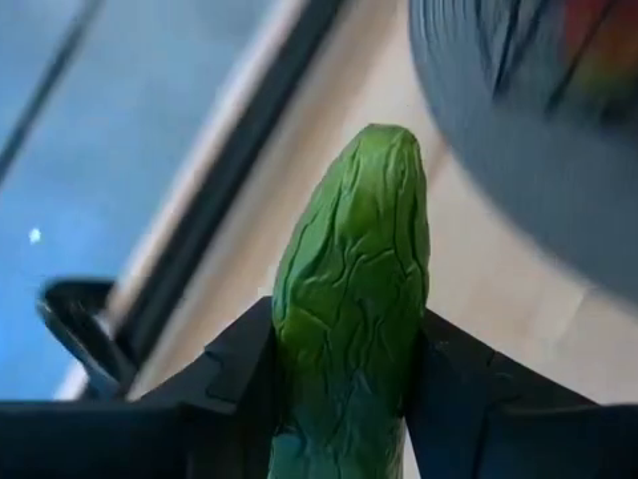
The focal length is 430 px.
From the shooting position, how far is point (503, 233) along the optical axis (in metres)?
0.213

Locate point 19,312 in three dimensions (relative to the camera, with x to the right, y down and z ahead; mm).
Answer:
(-991, 240, 1373)

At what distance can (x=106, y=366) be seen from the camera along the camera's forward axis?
9.41 inches

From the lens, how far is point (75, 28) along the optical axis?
1465 millimetres

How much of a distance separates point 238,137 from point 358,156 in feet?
0.580

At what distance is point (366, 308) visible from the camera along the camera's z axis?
78 millimetres

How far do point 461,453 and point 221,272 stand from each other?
0.194 metres

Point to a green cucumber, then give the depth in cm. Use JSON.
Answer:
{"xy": [355, 293], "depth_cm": 7.7}

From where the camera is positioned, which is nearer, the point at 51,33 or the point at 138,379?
the point at 138,379

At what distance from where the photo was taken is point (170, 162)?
1294 mm

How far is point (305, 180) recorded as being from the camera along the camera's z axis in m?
0.242

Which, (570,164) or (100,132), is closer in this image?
(570,164)

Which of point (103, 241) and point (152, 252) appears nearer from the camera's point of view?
point (152, 252)

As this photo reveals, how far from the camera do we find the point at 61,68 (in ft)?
4.823

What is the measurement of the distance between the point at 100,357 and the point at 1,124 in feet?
5.507

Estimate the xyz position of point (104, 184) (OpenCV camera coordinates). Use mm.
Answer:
(-686, -176, 1348)

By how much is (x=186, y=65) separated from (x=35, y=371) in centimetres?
107.8

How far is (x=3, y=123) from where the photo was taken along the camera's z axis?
58.61 inches
